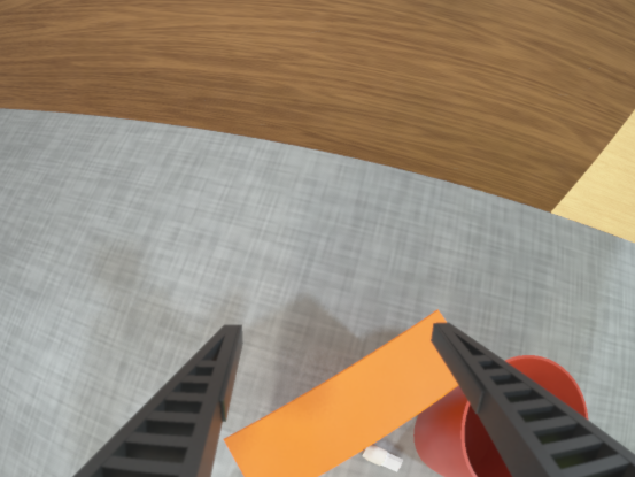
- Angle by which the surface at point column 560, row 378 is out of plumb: 1 degree
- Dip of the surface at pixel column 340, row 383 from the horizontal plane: 0 degrees
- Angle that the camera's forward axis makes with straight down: 26 degrees
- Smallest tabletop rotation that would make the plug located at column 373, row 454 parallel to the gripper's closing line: 27 degrees
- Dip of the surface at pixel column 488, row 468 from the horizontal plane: 86 degrees
